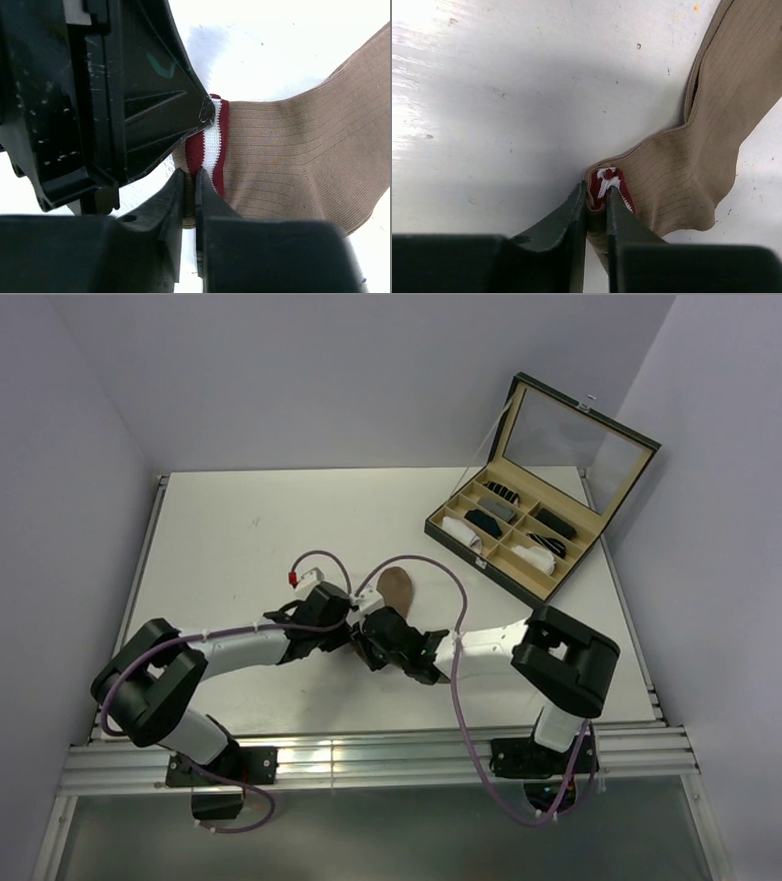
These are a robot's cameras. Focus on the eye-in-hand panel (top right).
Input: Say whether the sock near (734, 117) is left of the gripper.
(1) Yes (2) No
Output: (2)
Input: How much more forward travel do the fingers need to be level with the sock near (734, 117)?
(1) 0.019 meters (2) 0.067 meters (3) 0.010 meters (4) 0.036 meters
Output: (2)
